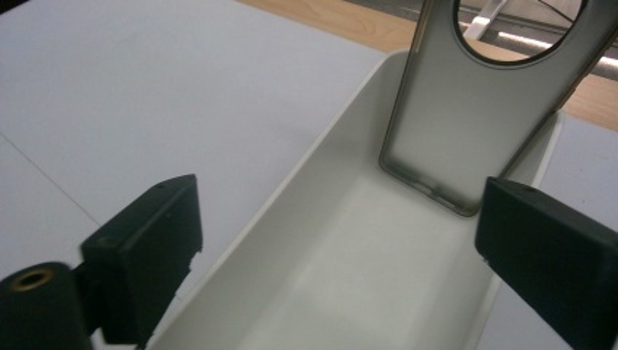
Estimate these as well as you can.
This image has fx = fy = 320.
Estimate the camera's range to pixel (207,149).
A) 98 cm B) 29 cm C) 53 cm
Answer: B
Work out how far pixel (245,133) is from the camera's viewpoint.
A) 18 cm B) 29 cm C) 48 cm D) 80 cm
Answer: B
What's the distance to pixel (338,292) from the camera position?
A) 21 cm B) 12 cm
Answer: A
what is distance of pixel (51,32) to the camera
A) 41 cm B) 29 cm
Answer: A
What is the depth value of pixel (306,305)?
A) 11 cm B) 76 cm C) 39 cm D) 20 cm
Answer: D
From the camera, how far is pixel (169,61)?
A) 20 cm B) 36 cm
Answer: B
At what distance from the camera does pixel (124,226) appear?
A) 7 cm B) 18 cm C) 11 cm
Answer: A
